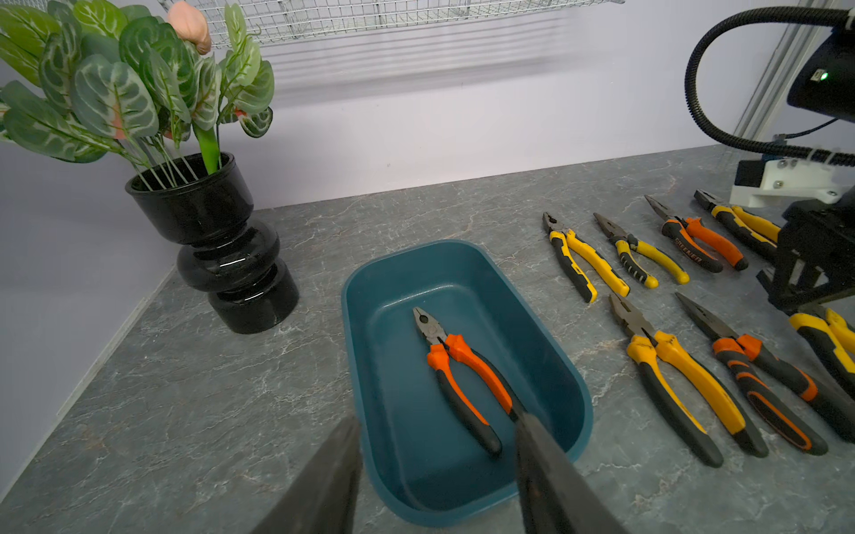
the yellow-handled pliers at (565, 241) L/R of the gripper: right
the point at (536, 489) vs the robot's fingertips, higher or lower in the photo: lower
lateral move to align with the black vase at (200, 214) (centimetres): left 22
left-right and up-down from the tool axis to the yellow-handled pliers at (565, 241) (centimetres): right 19, down 8
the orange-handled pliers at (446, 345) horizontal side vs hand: right
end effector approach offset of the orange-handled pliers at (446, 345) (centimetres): 18
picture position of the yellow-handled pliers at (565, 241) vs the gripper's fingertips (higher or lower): higher
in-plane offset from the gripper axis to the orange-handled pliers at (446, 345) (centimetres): right 2, down 13
